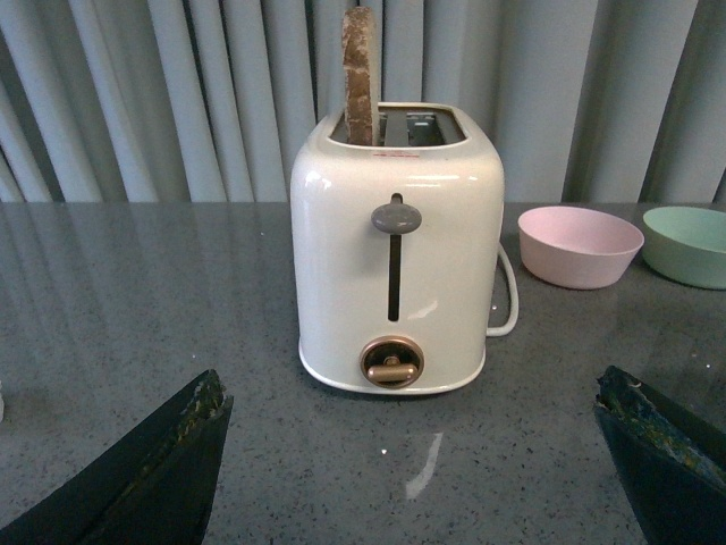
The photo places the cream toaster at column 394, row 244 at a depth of 238 millimetres.
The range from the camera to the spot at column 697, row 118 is 577 millimetres.
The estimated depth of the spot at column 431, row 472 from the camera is 256 millimetres.
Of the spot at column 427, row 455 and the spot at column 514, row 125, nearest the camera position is the spot at column 427, row 455.
